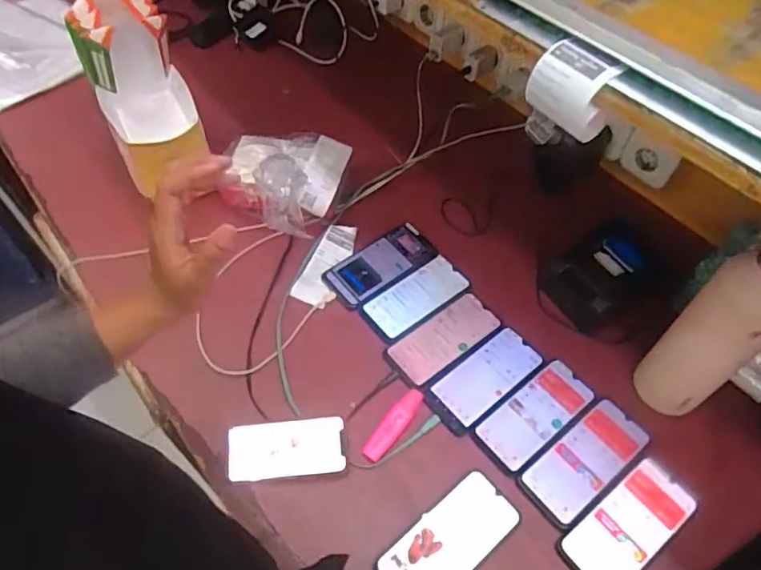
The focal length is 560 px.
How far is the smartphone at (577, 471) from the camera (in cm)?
68.4
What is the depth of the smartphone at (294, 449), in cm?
70.0
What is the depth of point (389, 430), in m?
0.702
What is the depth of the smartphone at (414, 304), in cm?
81.8
